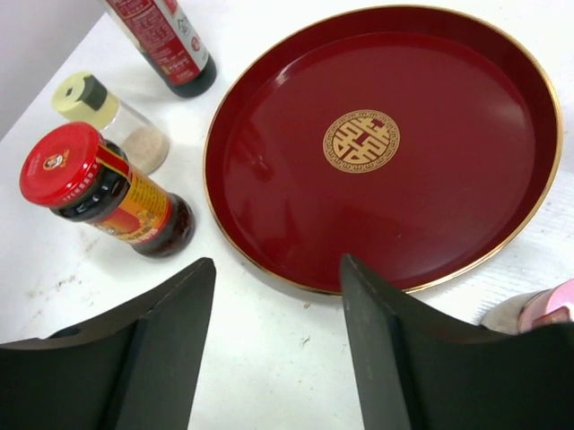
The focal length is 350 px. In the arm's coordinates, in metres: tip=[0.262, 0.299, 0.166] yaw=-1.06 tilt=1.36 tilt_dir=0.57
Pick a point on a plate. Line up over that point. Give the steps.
Plate: at (389, 138)
Where the gripper would land: (338, 325)
Error right in the image ≈ 0.061 m
Error up in the image ≈ 0.161 m
Image right, in the arm's axes = (cos(yaw), sin(yaw)) = (cos(-1.06), sin(-1.06)) = (0.489, -0.872)
Image up, in the arm's axes = (-sin(yaw), cos(yaw)) = (0.872, 0.489)
Move = error right * image right + error up * image up = 0.061 * (0.489, -0.872) + 0.161 * (0.872, 0.489) = (0.170, 0.026) m
Goal = tip + move = (0.262, 0.299) + (0.170, 0.026) = (0.432, 0.325) m
Length of the move = sqrt(0.170^2 + 0.026^2) = 0.172 m
Lined up before the move (within 0.02 m)? 0.172 >= 0.02, so no
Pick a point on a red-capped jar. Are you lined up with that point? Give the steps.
Red-capped jar: at (76, 174)
Where the gripper would land: (338, 325)
Error right in the image ≈ -0.139 m
Error up in the image ≈ 0.080 m
Image right, in the arm's axes = (cos(yaw), sin(yaw)) = (cos(-1.06), sin(-1.06)) = (0.489, -0.872)
Image up, in the arm's axes = (-sin(yaw), cos(yaw)) = (0.872, 0.489)
Move = error right * image right + error up * image up = -0.139 * (0.489, -0.872) + 0.080 * (0.872, 0.489) = (0.002, 0.160) m
Goal = tip + move = (0.262, 0.299) + (0.002, 0.160) = (0.264, 0.459) m
Length of the move = sqrt(0.002^2 + 0.160^2) = 0.160 m
Lined up (within 0.02 m)? 0.160 >= 0.02, so no
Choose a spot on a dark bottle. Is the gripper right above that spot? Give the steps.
Dark bottle: at (156, 26)
Where the gripper would land: (338, 325)
Error right in the image ≈ -0.137 m
Error up in the image ≈ 0.273 m
Image right, in the arm's axes = (cos(yaw), sin(yaw)) = (cos(-1.06), sin(-1.06)) = (0.489, -0.872)
Image up, in the arm's axes = (-sin(yaw), cos(yaw)) = (0.872, 0.489)
Move = error right * image right + error up * image up = -0.137 * (0.489, -0.872) + 0.273 * (0.872, 0.489) = (0.171, 0.253) m
Goal = tip + move = (0.262, 0.299) + (0.171, 0.253) = (0.433, 0.552) m
Length of the move = sqrt(0.171^2 + 0.253^2) = 0.305 m
Lined up (within 0.02 m)? 0.305 >= 0.02, so no
